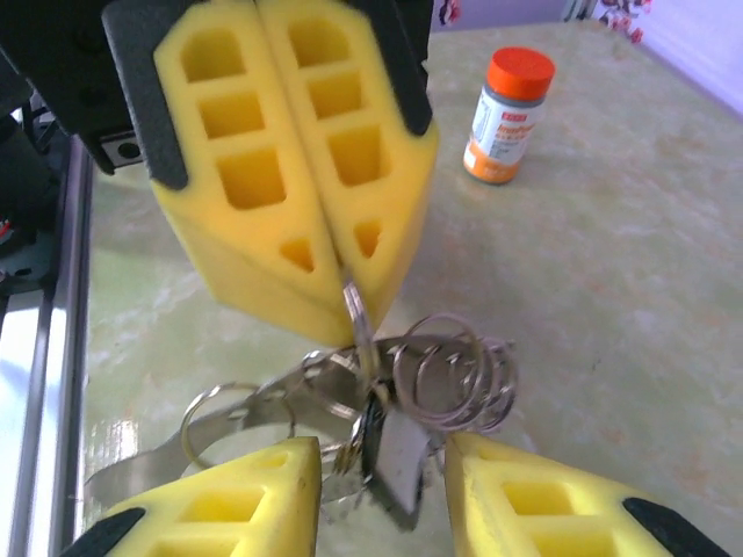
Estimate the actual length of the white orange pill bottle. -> 0.113 meters end to end.
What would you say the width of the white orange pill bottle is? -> roughly 0.050 meters
